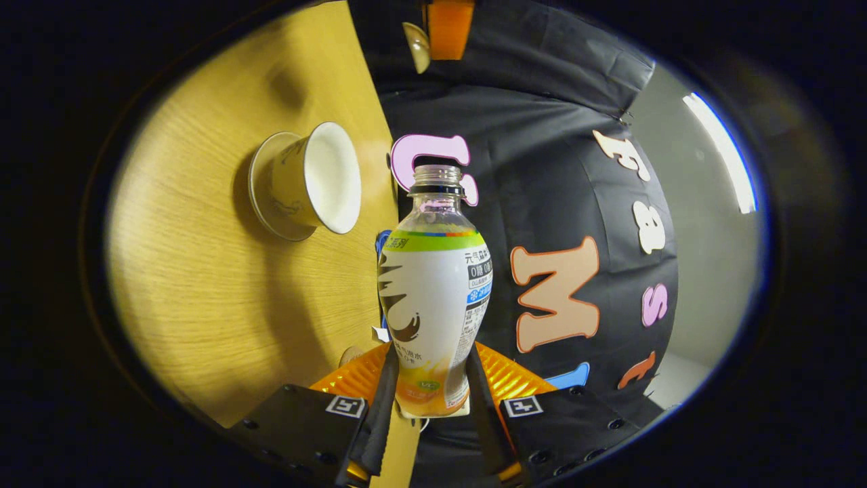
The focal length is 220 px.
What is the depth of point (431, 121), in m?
0.71
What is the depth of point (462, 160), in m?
0.74
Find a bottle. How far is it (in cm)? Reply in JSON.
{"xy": [435, 272], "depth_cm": 9.1}
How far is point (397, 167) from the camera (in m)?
0.66
